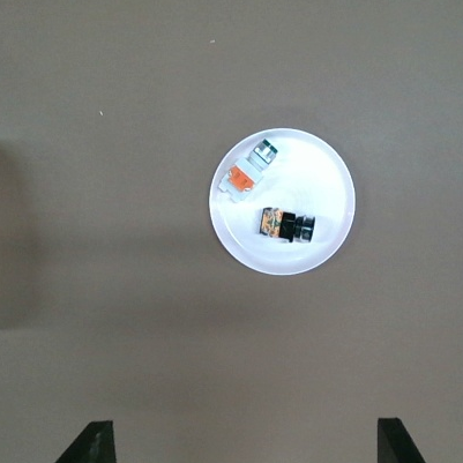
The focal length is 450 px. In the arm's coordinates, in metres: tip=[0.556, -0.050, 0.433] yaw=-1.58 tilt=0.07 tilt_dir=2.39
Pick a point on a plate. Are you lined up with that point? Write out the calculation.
Plate: at (307, 181)
Going straight down, the gripper lands at: (279, 255)
Error right in the picture ≈ 0.038 m
Error up in the picture ≈ 0.094 m
Picture right, in the arm's axes = (cos(yaw), sin(yaw)) = (cos(-1.58), sin(-1.58)) = (-0.009, -1.000)
Picture up, in the arm's axes = (-sin(yaw), cos(yaw)) = (1.000, -0.009)
Move = error right × picture right + error up × picture up = 0.038 × (-0.009, -1.000) + 0.094 × (1.000, -0.009) = (0.094, -0.039) m
Goal = tip + move = (0.556, -0.050) + (0.094, -0.039) = (0.650, -0.089) m
Distance to move = √(0.094² + (-0.039)²) = 0.102 m
Lined up (within 0.02 m)? 0.102 ≥ 0.02, so no
